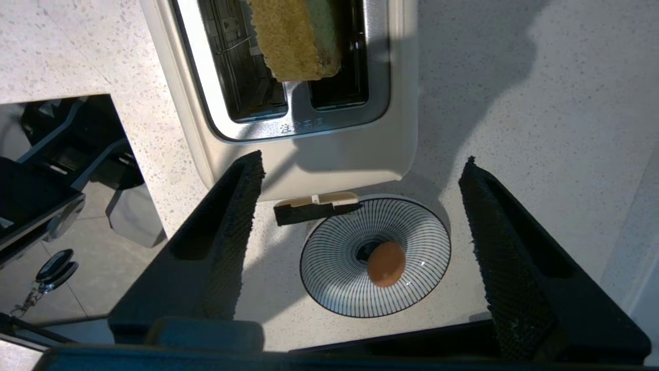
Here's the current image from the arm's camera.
Question: What distance is the egg from the camera at?
[1] 30 inches
[2] 15 inches
[3] 8 inches
Answer: [2] 15 inches

Question: In this image, is the egg narrower than 3 inches?
[1] No
[2] Yes
Answer: [2] Yes

